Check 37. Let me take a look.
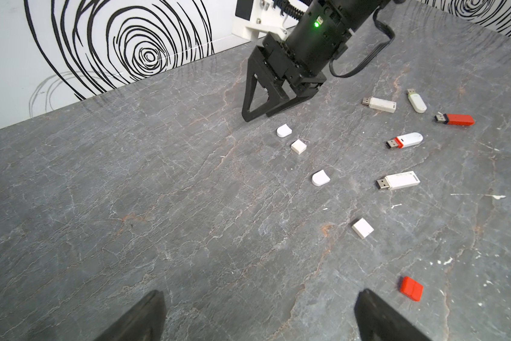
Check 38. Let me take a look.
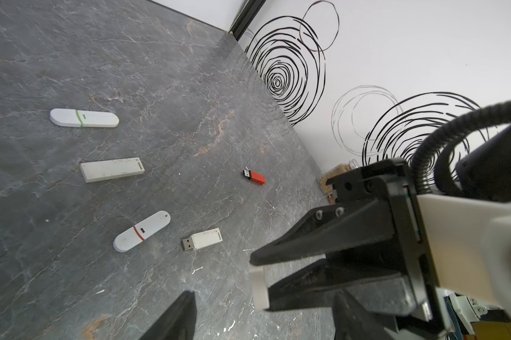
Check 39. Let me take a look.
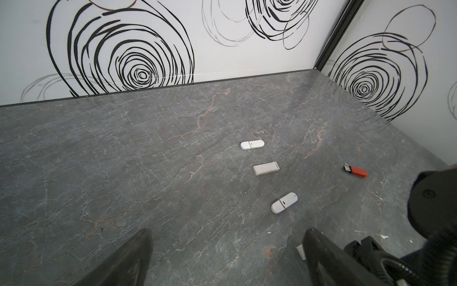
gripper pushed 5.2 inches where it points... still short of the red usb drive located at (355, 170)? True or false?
true

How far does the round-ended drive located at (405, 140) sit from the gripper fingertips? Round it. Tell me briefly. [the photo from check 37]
13 inches, roughly.

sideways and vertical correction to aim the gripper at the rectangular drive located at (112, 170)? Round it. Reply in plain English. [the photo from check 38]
Needs 6 inches to the left and 0 inches up to point at the rectangular drive located at (112, 170).

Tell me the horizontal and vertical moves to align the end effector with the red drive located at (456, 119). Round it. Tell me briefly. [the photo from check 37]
Translate 12 inches to the right and 1 inch up.

